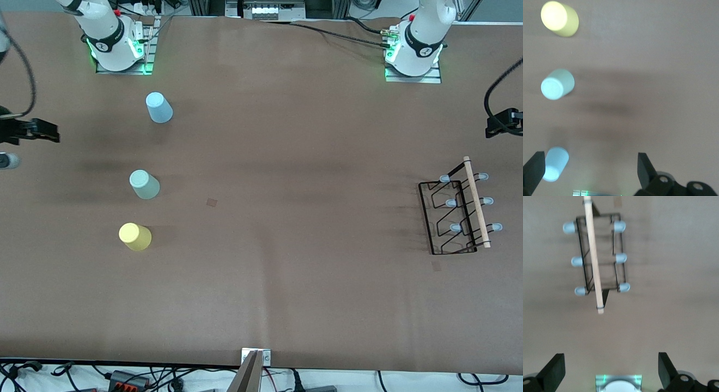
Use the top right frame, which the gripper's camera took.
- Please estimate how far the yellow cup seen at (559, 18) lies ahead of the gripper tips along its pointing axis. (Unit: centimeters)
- About 19.3 centimeters, forward only.
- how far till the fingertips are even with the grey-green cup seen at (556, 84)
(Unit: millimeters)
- That'd be 222 millimeters.
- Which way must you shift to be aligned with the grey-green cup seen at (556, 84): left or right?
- The answer is left.
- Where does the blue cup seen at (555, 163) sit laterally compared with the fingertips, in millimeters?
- Something like 128 millimeters to the left.
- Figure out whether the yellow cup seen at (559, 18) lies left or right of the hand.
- Left, judging by the image.
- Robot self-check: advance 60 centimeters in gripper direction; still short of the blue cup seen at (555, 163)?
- no
